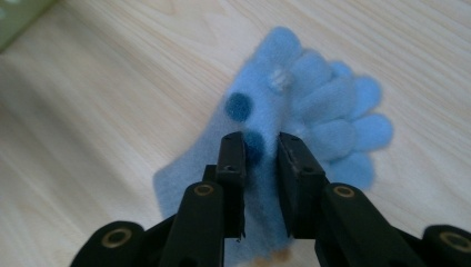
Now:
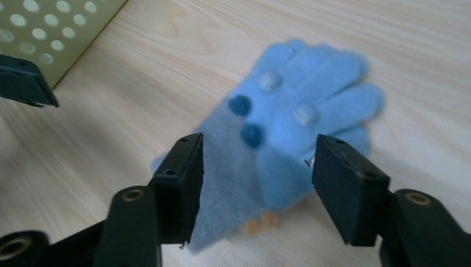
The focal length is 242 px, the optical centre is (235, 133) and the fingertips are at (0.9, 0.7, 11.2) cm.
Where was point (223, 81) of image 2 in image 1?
[226, 81]
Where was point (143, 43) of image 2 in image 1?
[130, 15]
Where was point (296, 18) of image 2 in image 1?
[313, 22]
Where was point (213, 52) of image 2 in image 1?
[217, 44]
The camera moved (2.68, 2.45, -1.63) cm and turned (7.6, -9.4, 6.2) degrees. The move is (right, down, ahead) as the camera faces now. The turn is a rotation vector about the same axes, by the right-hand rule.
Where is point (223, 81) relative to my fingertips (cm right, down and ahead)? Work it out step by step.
Match in image 1: (226, 81)
Lens distortion: small
With the camera's turn undone = (226, 81) rotated by (-7.6, 9.4, -6.2) degrees = (262, 113)
Shift in x = 262 - 223 = 39 px
Pixels from centre = 262 - 235 = 27 px
Depth = (focal length * move right - pixels from centre * move ahead) / shift = (242 * 2.68 - 27 * (-1.63)) / 39 = (648.56 - (-44.01)) / 39 = 692.57 / 39 = 17.8 cm
Right of the camera = (x - centre x) * depth / focal length = (223 - 235) * 17.8 / 242 = -0.9 cm
Down from the camera = (y - centre y) * depth / focal length = (81 - 133) * 17.8 / 242 = -3.8 cm
From the fingertips = (right, down, depth) - fingertips = (-0.9, -3.8, 17.8) - (0.9, 0.7, 11.2) = (-1.8, -4.5, 6.6) cm
Is that point where the fingertips would close? no
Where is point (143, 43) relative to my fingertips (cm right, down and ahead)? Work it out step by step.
Match in image 1: (130, 15)
Lens distortion: small
With the camera's turn undone = (130, 15) rotated by (-7.6, 9.4, -6.2) degrees = (169, 66)
Shift in x = 169 - 143 = 26 px
Pixels from centre = 169 - 235 = -66 px
Depth = (focal length * move right - pixels from centre * move ahead) / shift = (242 * 2.68 - (-66) * (-1.63)) / 26 = (648.56 - 107.58) / 26 = 540.98 / 26 = 20.8 cm
Right of the camera = (x - centre x) * depth / focal length = (143 - 235) * 20.8 / 242 = -7.9 cm
Down from the camera = (y - centre y) * depth / focal length = (43 - 133) * 20.8 / 242 = -7.7 cm
From the fingertips = (right, down, depth) - fingertips = (-7.9, -7.7, 20.8) - (0.9, 0.7, 11.2) = (-8.8, -8.4, 9.6) cm
Is that point where the fingertips would close? no
